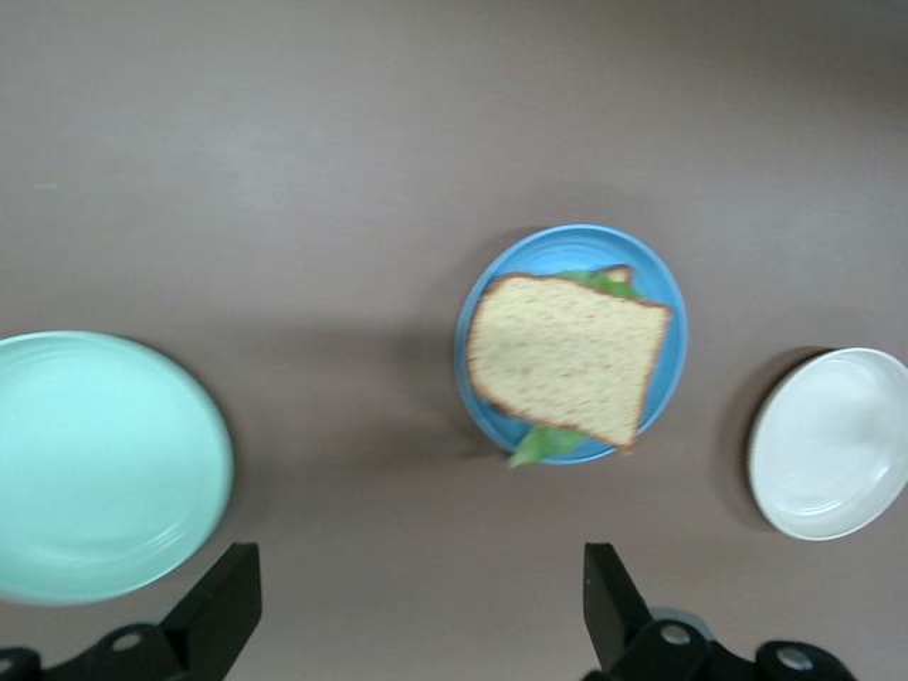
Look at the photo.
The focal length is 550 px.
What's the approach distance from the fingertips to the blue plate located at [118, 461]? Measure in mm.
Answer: 235 mm more.
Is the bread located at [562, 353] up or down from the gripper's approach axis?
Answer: In the gripper's own frame, the vertical direction toward the bread located at [562, 353] is up.
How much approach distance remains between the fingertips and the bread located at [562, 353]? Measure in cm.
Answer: I'd say 25.6 cm.
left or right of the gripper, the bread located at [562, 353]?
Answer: Right.
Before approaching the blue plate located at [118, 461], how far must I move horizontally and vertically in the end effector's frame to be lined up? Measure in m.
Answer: Move the gripper 0.242 m left and 0.044 m down.
